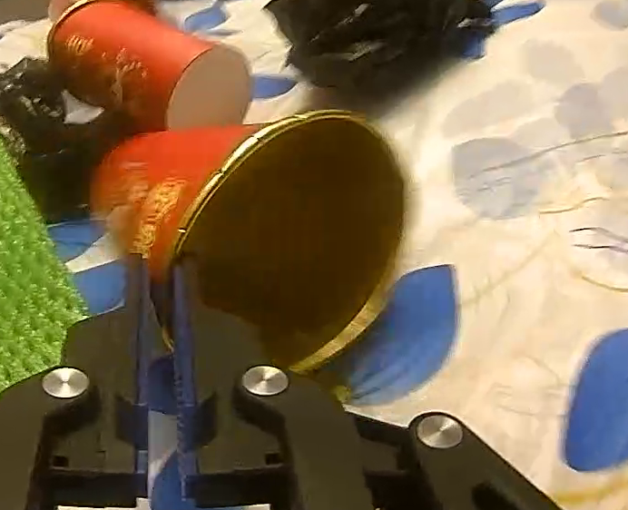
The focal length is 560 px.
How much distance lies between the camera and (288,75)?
11.53 inches

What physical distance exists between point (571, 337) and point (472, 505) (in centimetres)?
8.3

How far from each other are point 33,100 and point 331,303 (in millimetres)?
163

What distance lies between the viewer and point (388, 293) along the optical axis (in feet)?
0.563

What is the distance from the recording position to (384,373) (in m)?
0.154

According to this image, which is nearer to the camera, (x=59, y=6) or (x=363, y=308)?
(x=363, y=308)

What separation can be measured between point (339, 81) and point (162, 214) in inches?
5.85

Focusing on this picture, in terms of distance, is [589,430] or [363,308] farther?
[363,308]

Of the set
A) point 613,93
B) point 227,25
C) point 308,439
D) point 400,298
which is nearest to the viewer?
point 308,439

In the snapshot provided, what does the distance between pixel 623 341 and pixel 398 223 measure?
7.1cm

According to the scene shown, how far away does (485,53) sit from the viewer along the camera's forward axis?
0.246 m

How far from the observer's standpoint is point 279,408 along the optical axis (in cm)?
8.0

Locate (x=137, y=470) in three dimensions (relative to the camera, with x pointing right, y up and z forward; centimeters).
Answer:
(-2.2, -3.1, 7.2)

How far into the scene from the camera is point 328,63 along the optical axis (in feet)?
0.778

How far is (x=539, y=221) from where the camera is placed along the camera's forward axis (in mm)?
167

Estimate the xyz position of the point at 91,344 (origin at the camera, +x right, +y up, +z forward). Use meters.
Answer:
(-0.037, -0.017, 0.091)

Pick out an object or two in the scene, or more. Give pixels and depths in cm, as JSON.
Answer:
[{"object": "red cup", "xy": [162, 179], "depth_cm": 13.4}, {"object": "table", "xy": [616, 124], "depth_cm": 18.5}]

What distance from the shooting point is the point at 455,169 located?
0.197 metres
